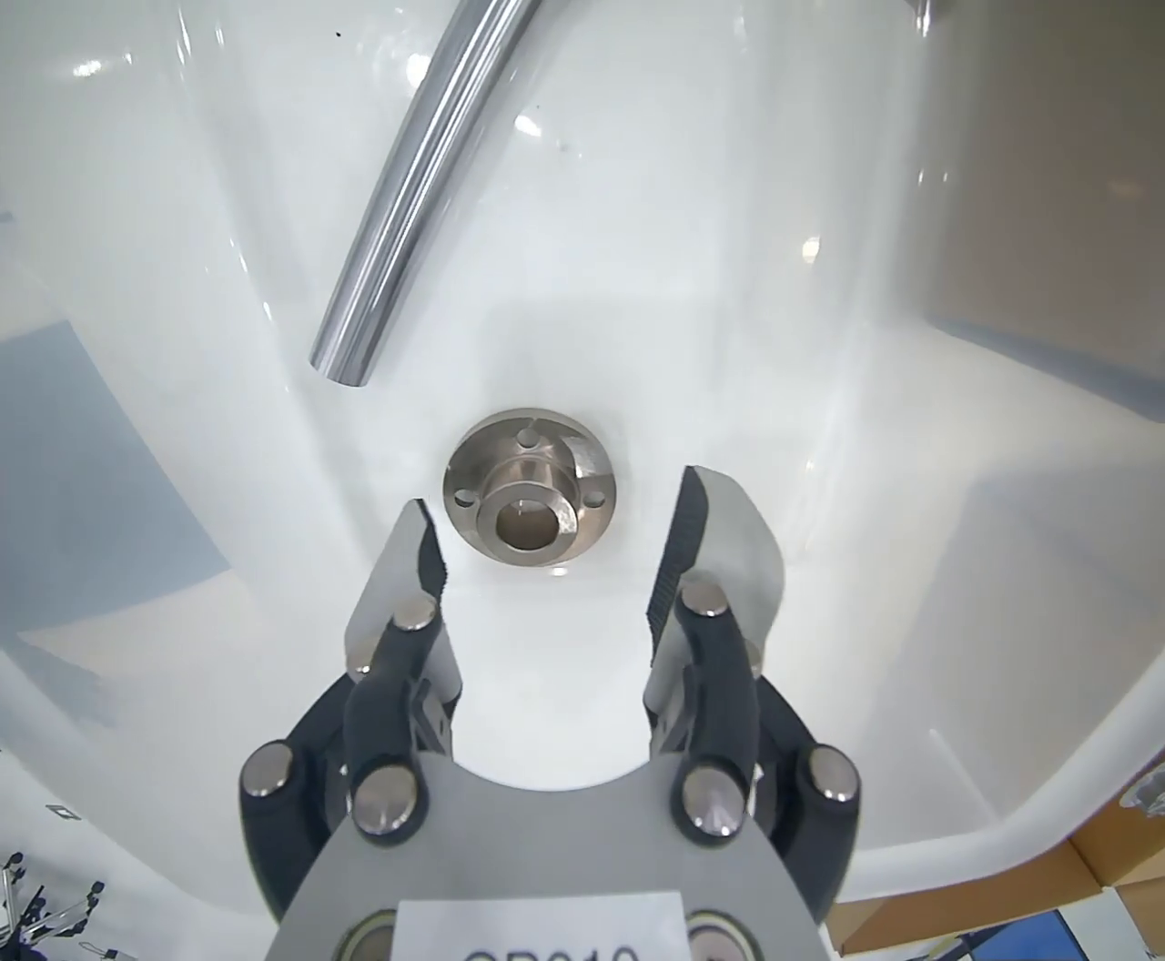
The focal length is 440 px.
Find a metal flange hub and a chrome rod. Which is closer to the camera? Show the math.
Metal flange hub: at (529, 498), depth ≈ 14.1 cm
Chrome rod: at (410, 192), depth ≈ 11.3 cm
Comparison: 11.3 < 14.1
Closer to the camera: chrome rod
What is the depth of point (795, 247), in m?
0.12
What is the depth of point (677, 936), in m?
0.04
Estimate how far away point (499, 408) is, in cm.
15.0
